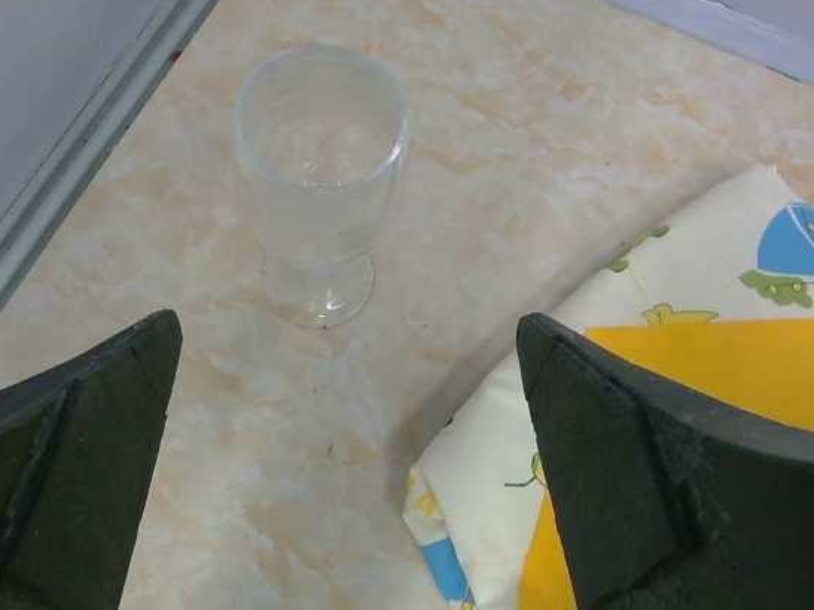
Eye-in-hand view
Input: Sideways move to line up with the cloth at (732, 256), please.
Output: 0.219 m right, roughly.
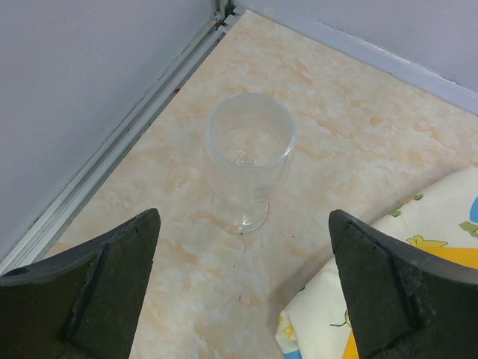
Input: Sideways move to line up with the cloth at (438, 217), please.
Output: 0.213 m right, roughly.
